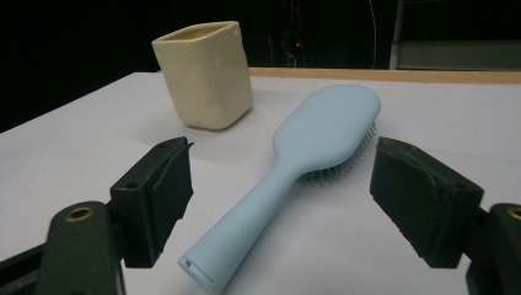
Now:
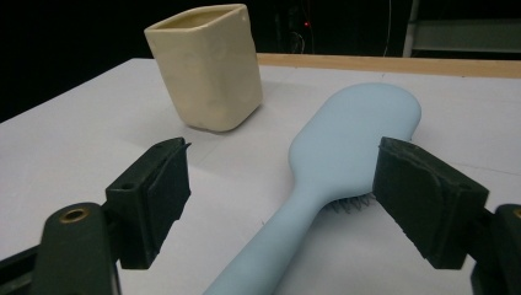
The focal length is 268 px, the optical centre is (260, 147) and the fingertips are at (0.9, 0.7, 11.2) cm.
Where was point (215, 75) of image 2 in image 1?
[212, 79]
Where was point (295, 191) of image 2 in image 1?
[275, 167]
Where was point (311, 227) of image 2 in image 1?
[289, 195]
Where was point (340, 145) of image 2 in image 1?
[315, 131]
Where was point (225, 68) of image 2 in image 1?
[220, 73]
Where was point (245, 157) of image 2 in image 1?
[237, 149]
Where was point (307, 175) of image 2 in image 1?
[286, 153]
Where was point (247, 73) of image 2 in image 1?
[239, 79]
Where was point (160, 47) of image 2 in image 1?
[165, 55]
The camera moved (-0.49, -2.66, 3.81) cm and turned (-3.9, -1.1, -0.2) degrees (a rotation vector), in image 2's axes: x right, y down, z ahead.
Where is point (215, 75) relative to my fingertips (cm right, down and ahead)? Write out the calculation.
Same point in image 1: (212, 79)
Lens distortion: small
With the camera's turn undone = (212, 79) rotated by (3.9, 1.1, 0.2) degrees = (217, 59)
Disparity in y = 59 − 75 = -16 px
Pixels from centre = 59 − 147 = -88 px
Depth = (focal length × move down − pixels from centre × move ahead) ÷ disparity = (268 × (-2.66) − (-88) × 3.81) ÷ (-16) = (-712.88 − (-335.28)) ÷ (-16) = -377.6 ÷ (-16) = 23.6 cm
Right of the camera = (x − centre x) × depth ÷ focal length = (215 − 260) × 23.6 ÷ 268 = -4.0 cm
Down from the camera = (y − centre y) × depth ÷ focal length = (75 − 147) × 23.6 ÷ 268 = -6.3 cm
Offset = (right, down, depth) − fingertips = (-4.0, -6.3, 23.6) − (0.9, 0.7, 11.2) = (-4.9, -7.0, 12.4) cm
Would closing now pinch that exact spot? no
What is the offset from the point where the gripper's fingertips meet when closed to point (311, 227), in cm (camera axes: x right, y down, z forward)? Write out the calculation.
Same point in image 1: (289, 195)
Lens distortion: small
With the camera's turn undone = (289, 195) rotated by (3.9, 1.1, 0.2) degrees = (294, 177)
Disparity in y = 177 − 227 = -50 px
Pixels from centre = 177 − 147 = 30 px
Depth = (focal length × move down − pixels from centre × move ahead) ÷ disparity = (268 × (-2.66) − 30 × 3.81) ÷ (-50) = (-712.88 − 114.3) ÷ (-50) = -827.18 ÷ (-50) = 16.5 cm
Right of the camera = (x − centre x) × depth ÷ focal length = (311 − 260) × 16.5 ÷ 268 = 3.1 cm
Down from the camera = (y − centre y) × depth ÷ focal length = (227 − 147) × 16.5 ÷ 268 = 4.9 cm
Offset = (right, down, depth) − fingertips = (3.1, 4.9, 16.5) − (0.9, 0.7, 11.2) = (2.2, 4.2, 5.3) cm
Would closing now pinch that exact spot? no
